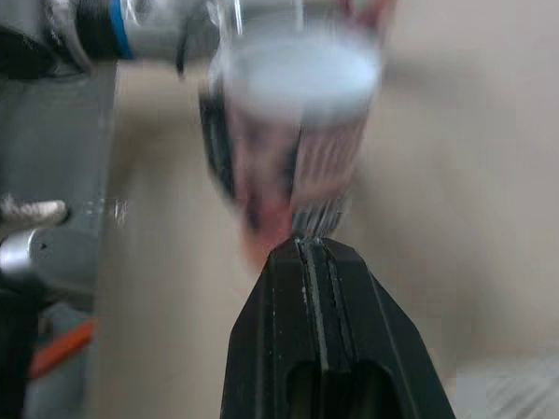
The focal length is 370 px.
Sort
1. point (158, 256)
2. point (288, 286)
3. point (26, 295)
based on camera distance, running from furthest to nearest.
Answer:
1. point (26, 295)
2. point (158, 256)
3. point (288, 286)

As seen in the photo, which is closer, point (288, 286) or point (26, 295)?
point (288, 286)

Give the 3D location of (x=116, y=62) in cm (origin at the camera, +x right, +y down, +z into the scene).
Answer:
(-14.3, -12.8, 31.9)

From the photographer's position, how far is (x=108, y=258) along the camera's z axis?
0.237 metres

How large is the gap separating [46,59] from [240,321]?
13.21 inches

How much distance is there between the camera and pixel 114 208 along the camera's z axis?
0.261 m

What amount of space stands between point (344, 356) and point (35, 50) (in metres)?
0.351

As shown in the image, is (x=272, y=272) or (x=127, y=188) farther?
(x=127, y=188)

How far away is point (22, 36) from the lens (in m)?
0.286

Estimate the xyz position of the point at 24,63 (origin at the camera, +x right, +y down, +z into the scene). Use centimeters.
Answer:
(-21.3, -12.2, 30.4)

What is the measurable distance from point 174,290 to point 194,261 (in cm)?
2.2

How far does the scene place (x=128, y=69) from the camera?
36.1 centimetres

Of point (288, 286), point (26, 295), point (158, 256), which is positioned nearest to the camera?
point (288, 286)

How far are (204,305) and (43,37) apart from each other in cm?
25.5

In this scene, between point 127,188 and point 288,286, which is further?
point 127,188

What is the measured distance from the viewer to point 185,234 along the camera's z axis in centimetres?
24.6

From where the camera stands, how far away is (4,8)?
0.282 metres

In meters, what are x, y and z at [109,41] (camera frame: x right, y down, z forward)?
(-0.139, -0.137, 0.297)

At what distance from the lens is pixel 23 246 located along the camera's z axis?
14.66 inches

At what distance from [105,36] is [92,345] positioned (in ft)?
0.778

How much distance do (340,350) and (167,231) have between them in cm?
20.9

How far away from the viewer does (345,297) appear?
66 millimetres

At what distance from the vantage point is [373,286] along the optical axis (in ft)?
0.228
